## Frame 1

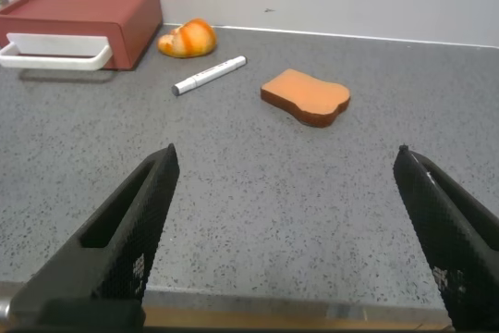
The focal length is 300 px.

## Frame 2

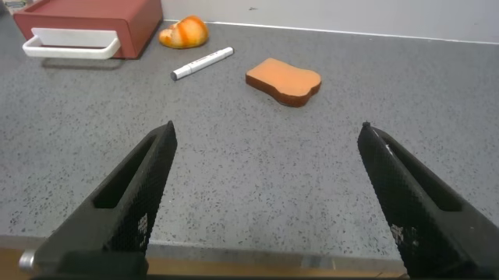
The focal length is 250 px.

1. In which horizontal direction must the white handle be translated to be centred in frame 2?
right
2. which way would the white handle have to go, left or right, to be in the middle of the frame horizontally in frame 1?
right
